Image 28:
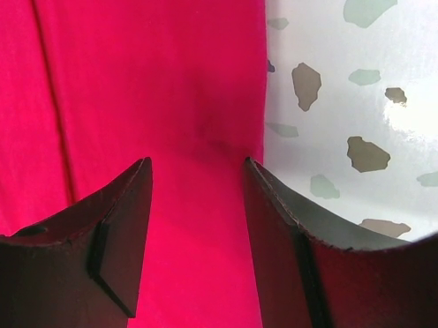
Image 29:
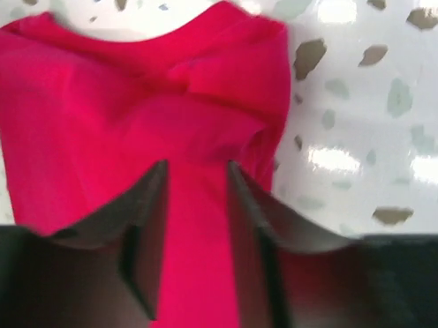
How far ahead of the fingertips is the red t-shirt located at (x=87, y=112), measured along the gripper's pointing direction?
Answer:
7.2 centimeters.
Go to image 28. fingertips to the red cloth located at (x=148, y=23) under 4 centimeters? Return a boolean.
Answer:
False
